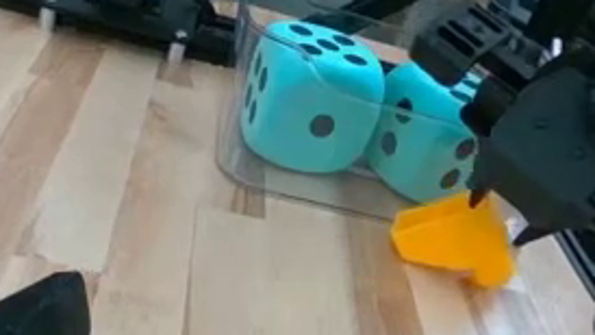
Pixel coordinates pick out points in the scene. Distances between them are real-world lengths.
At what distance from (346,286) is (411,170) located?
0.114 metres

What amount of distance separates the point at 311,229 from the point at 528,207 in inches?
6.53

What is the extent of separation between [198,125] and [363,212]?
5.39 inches

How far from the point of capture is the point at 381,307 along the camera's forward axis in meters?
0.399

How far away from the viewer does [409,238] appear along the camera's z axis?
1.448 ft

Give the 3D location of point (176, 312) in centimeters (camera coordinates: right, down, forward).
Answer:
(-6.0, 7.1, 34.5)

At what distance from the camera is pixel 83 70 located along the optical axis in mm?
533

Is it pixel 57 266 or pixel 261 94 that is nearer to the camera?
pixel 57 266

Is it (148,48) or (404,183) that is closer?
(404,183)

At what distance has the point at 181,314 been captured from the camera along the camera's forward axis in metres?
0.346

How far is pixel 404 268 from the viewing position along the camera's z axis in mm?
441

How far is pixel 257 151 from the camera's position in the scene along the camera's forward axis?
0.488 metres

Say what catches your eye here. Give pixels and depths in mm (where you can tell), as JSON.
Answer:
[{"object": "toy", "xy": [454, 231], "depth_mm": 433}, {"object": "clear tub", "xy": [287, 166]}]

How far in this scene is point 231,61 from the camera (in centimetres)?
61.9

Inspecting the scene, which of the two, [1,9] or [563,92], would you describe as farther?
[1,9]

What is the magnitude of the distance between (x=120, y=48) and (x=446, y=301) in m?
0.337

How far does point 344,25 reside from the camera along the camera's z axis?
558 mm

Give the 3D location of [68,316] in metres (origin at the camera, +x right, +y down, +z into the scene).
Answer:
(-0.032, 0.021, 0.098)
